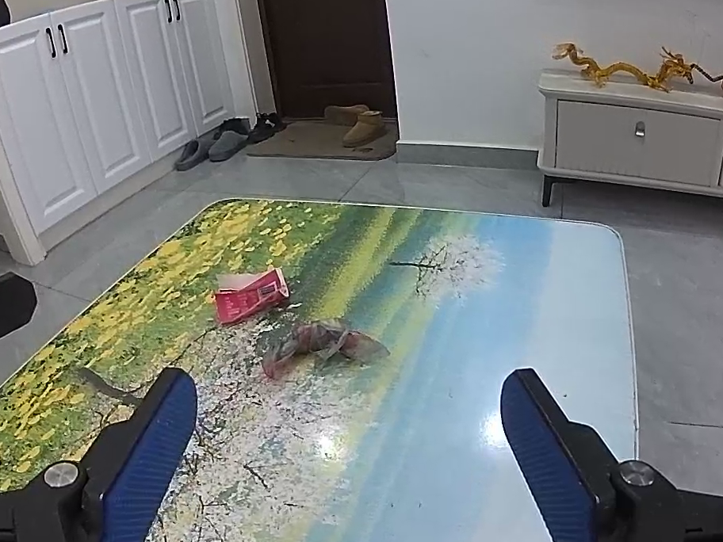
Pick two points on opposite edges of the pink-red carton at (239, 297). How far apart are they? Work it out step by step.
Physical size ≈ 7.7 cm
Endpoints: (213, 301), (288, 290)
Size in pixels = sqrt((288 - 213)^2 + (301 - 290)^2) = 76 px
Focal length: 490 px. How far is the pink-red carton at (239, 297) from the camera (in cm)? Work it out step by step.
Depth = focal length * physical size / size in pixels = 490 * 7.7 / 76 = 49.6 cm
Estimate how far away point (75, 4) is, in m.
1.813
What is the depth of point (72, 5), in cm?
179.9
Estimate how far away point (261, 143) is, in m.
2.512
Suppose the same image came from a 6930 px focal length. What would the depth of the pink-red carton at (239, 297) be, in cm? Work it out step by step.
Depth = focal length * physical size / size in pixels = 6930 * 7.7 / 76 = 702.1 cm
